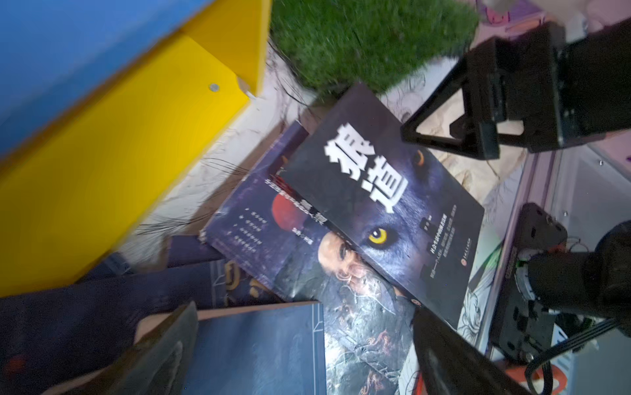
Question: By how much should the gripper move forward to bring its tips level with the navy paperback book at (384, 192)? [cm] Number only.
Answer: 14.5

Question: The navy paperback book at (384, 192), left or right of the fingertips, and how much? [cm] Number only. Count right as positive.
Answer: 8.3

